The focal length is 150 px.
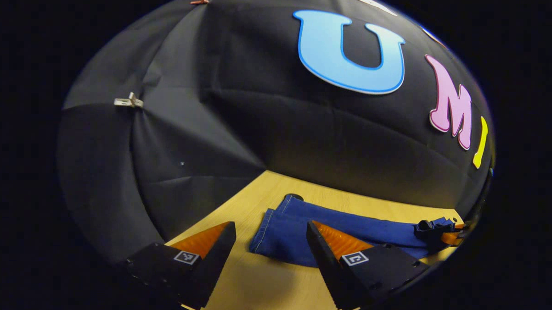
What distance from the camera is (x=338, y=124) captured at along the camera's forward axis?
1.138 feet

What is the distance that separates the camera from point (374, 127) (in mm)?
311

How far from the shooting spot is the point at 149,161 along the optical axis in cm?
40.4

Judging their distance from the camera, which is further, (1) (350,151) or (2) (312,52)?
(1) (350,151)

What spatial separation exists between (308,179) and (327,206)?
0.460ft

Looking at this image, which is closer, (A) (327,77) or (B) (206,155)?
(A) (327,77)

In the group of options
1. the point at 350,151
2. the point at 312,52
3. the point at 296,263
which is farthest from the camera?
the point at 350,151

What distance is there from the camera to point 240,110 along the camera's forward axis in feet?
1.345

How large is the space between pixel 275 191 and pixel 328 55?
443 mm

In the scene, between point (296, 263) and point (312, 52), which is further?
point (312, 52)

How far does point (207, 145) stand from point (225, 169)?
12.1cm

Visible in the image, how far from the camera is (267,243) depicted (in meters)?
0.225

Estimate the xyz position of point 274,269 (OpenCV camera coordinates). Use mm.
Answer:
(-2, 214, 174)

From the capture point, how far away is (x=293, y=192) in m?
0.432

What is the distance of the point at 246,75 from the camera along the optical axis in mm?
351

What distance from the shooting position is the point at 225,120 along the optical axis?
17.59 inches

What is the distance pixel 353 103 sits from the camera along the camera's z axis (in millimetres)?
303

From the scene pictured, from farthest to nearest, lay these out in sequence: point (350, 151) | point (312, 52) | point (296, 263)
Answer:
1. point (350, 151)
2. point (312, 52)
3. point (296, 263)

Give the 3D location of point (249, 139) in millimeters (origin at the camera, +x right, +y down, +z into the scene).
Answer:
(-84, -57, 467)

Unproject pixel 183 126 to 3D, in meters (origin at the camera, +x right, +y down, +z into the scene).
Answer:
(-0.303, -0.108, 0.412)

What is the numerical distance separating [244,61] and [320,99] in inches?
9.57

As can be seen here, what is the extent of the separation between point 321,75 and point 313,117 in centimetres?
12.6

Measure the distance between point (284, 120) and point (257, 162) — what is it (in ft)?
0.667
